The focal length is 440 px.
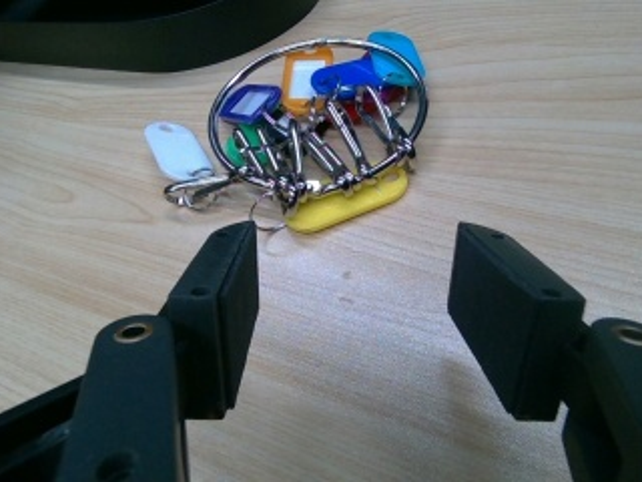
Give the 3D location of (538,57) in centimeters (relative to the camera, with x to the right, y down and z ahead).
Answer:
(9.6, -8.1, 19.0)

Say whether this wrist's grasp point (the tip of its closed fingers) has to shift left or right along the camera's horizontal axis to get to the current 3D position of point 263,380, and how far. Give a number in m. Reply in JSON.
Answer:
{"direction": "left", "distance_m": 0.025}

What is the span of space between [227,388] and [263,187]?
0.094 metres

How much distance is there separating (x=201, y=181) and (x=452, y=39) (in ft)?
0.463

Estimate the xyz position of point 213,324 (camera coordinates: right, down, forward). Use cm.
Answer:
(-1.7, 1.4, 7.1)

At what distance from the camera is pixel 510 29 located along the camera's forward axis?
20.8 centimetres

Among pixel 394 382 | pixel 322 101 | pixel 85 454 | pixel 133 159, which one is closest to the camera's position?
pixel 85 454

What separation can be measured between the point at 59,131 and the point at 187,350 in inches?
8.38

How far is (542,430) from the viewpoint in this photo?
0.345 feet

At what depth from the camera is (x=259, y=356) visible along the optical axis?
0.430 feet

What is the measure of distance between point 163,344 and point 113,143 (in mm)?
181

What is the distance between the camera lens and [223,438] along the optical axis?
0.119 meters

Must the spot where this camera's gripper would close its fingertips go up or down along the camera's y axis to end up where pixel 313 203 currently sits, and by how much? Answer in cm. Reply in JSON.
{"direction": "up", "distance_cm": 2.0}

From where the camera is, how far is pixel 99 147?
0.215 meters

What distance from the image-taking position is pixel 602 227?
0.441ft

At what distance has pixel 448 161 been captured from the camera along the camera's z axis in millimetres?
163

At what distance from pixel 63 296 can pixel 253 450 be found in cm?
9.7

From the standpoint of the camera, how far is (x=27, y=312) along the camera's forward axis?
159 mm

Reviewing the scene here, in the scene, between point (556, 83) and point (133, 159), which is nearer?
point (556, 83)

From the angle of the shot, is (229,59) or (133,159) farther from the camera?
(229,59)

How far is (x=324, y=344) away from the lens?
129 mm

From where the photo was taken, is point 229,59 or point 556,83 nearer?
point 556,83

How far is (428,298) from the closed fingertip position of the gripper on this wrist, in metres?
0.033

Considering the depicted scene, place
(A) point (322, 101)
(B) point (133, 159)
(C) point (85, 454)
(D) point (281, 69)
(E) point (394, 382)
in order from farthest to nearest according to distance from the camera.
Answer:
1. (D) point (281, 69)
2. (B) point (133, 159)
3. (A) point (322, 101)
4. (E) point (394, 382)
5. (C) point (85, 454)

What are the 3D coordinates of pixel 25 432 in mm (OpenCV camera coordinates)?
(-42, 27, 62)

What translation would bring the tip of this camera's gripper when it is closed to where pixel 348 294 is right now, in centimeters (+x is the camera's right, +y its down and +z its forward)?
(0.0, 1.0, 2.6)

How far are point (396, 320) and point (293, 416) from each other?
0.131 ft
